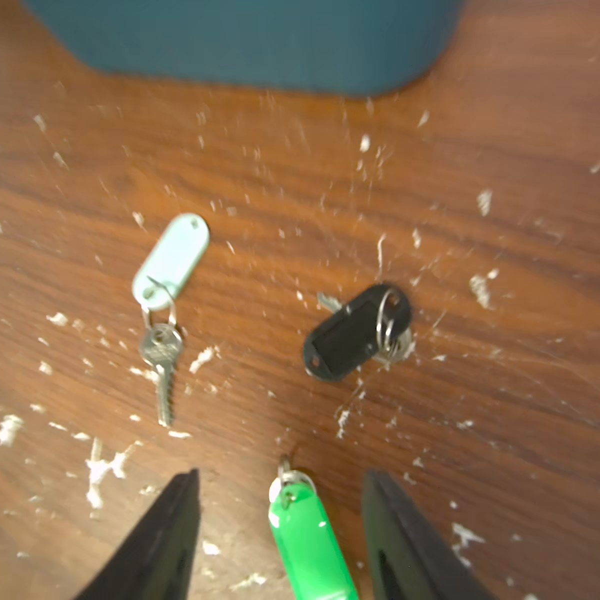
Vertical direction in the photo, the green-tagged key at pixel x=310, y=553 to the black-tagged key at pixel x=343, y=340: up.
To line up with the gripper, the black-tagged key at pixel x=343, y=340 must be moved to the left in this image.
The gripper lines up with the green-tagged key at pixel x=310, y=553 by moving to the right.
